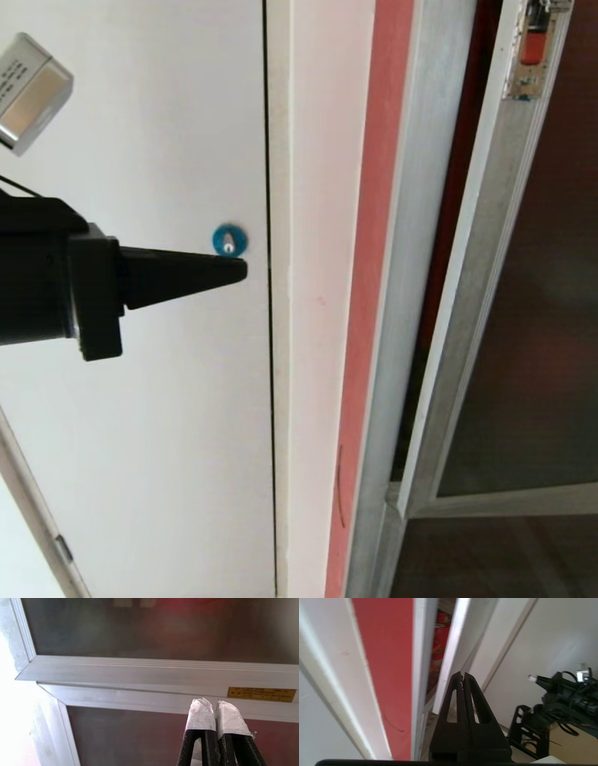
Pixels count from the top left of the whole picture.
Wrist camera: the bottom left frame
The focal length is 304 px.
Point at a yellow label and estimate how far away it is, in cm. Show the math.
Position in the image: (261, 694)
Edges: (227, 693), (294, 696)
Size in the image = √((294 − 227)² + (696 − 693)²) = 67 px
Physical size ≈ 8.8 cm
Depth = focal length × physical size ÷ size in the image = 304 × 8.8 ÷ 67 = 39.9 cm
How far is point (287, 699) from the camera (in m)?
0.402
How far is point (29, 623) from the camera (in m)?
0.375
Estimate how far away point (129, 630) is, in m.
0.375
